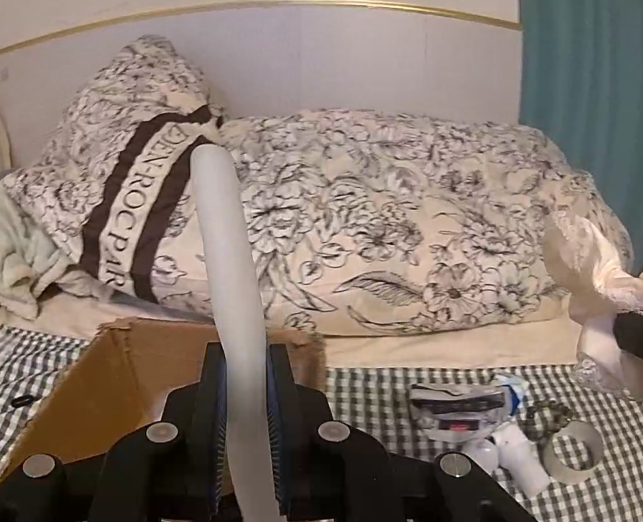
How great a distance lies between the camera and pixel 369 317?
574 mm

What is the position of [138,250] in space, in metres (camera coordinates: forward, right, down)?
(0.530, -0.260, -0.015)

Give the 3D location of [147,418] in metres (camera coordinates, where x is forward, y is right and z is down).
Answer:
(0.425, -0.204, 0.194)

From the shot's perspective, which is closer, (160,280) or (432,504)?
(432,504)

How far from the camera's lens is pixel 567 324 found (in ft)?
2.054

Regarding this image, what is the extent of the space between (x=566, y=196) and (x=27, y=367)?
3.311 ft

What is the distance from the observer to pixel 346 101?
1.172 metres

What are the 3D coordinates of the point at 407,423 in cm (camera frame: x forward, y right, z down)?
(46.0, 11.3, 19.8)

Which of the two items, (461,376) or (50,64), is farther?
(50,64)

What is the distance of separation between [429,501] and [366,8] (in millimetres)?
1266

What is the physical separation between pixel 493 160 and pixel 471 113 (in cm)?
48.5

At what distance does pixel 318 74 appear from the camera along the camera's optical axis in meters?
1.139

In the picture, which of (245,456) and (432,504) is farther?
(245,456)

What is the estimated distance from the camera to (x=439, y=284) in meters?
0.585

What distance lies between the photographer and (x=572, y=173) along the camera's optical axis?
76.0 centimetres

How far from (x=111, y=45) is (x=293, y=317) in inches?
46.52

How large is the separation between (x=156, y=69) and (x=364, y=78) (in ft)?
2.043

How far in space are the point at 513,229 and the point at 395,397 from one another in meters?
0.367

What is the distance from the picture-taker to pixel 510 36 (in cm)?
103.6

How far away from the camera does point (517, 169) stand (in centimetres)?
73.9

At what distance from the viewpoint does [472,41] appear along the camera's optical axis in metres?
1.057

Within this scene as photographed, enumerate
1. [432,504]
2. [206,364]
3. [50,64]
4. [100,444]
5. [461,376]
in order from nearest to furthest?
[432,504] → [206,364] → [100,444] → [461,376] → [50,64]

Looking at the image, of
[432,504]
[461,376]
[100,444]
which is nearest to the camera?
[432,504]
